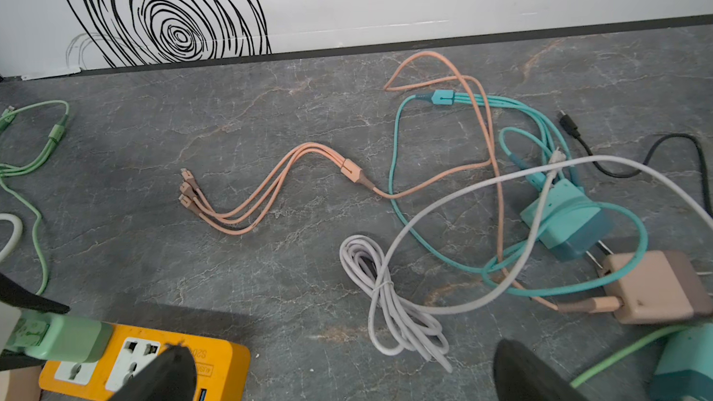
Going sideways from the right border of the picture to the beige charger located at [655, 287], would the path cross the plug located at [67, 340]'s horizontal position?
No
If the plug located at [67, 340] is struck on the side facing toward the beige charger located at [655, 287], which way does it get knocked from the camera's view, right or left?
Left
